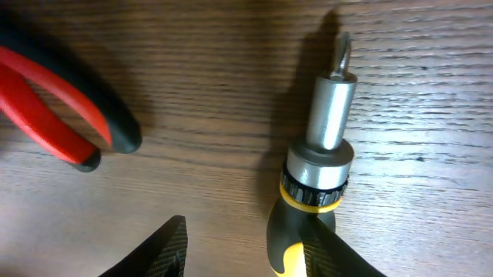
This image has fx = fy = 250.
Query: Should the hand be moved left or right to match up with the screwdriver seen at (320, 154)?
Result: right
